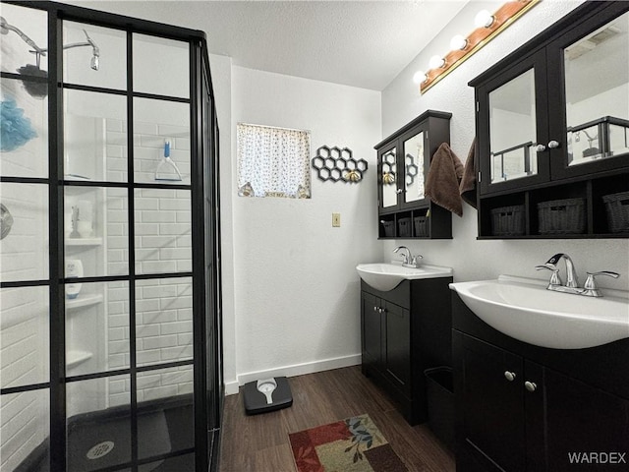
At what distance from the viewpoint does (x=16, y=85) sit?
33.9 inches

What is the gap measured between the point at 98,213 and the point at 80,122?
1.11ft

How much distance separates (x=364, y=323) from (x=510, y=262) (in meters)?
1.19

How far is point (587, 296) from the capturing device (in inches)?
38.4

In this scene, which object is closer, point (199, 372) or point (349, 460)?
point (199, 372)

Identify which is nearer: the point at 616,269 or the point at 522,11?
the point at 616,269

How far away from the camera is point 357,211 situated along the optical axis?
244 cm

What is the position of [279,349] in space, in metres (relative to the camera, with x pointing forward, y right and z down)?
(2.20, -0.30, 0.97)

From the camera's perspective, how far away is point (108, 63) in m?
0.95

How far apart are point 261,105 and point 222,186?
0.79 m

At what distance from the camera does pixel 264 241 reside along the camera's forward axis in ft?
7.13

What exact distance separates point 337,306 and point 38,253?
1970 millimetres

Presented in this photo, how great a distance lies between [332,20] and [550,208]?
1.67m

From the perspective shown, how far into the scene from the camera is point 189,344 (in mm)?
1037

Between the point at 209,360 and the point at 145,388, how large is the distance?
0.26m

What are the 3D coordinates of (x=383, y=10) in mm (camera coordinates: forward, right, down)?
(1603, 431, -1404)

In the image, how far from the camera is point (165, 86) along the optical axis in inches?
39.5

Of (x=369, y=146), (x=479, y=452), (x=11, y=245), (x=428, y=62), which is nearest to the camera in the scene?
(x=11, y=245)

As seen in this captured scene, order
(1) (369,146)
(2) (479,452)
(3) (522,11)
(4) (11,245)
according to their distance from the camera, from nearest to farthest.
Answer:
(4) (11,245), (2) (479,452), (3) (522,11), (1) (369,146)

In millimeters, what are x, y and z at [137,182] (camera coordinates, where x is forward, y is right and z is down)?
(940, -648, -196)

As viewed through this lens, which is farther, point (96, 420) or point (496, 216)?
point (496, 216)

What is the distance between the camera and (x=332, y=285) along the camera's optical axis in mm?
2350

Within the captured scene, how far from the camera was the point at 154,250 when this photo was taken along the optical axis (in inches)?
41.3
